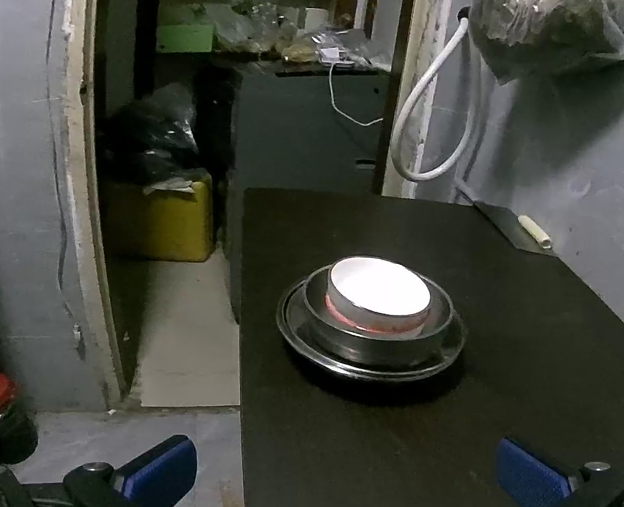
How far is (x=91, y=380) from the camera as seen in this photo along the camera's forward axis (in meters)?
1.185

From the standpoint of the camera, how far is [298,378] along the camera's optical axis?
1.226 ft

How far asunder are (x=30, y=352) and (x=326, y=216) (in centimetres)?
95.3

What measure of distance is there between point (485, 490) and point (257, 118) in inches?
48.04

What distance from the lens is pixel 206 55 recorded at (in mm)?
1977

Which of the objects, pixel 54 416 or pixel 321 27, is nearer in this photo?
pixel 54 416

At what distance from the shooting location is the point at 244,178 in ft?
4.622

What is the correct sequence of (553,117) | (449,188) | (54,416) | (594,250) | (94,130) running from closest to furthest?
(594,250) → (553,117) → (94,130) → (449,188) → (54,416)

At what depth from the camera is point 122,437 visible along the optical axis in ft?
3.821

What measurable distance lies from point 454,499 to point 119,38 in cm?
210.0

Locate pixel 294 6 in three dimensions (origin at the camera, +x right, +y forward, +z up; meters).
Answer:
(-0.099, 1.992, 1.182)

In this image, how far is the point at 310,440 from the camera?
315 mm

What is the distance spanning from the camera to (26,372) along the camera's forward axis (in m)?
1.127

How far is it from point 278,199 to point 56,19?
2.079 feet

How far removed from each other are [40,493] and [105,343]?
3.919ft

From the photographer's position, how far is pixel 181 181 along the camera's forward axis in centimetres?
182.8

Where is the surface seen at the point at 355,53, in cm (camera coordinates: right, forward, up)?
(13.4, 145.2, 67.2)

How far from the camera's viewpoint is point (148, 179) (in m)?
1.808

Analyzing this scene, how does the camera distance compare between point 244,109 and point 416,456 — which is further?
point 244,109

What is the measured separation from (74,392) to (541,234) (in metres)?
1.258

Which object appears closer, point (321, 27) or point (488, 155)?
point (488, 155)

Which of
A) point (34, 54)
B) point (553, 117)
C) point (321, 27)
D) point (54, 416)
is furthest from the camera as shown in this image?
point (321, 27)

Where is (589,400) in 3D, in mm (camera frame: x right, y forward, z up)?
(267, 373, -134)
